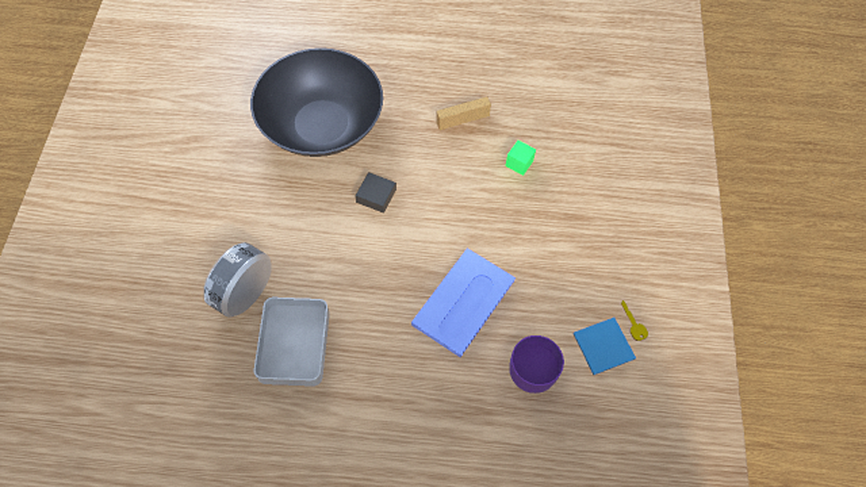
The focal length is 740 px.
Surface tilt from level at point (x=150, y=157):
0°
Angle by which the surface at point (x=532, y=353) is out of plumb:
89°
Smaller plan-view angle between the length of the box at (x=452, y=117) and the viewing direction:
68°
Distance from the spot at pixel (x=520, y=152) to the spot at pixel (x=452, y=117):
106 mm
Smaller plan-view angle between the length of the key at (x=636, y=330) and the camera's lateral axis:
69°
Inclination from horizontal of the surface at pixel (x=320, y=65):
57°
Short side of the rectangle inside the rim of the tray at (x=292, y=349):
72 mm
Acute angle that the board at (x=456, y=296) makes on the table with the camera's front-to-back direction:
33°
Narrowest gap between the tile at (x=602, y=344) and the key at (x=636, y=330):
10 mm
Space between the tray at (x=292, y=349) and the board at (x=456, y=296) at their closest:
99 mm
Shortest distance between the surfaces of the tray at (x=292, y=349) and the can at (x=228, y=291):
17 mm
